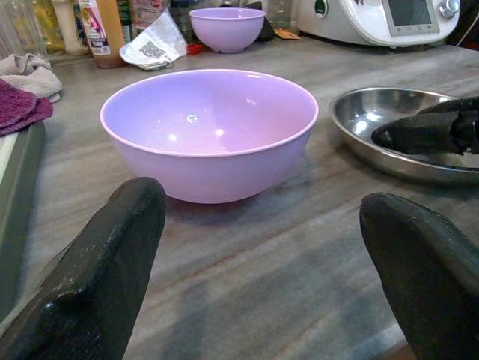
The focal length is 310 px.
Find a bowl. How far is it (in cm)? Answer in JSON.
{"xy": [218, 134], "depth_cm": 26.3}
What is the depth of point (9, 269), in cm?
15.5
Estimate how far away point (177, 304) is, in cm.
15.0
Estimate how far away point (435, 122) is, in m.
0.218
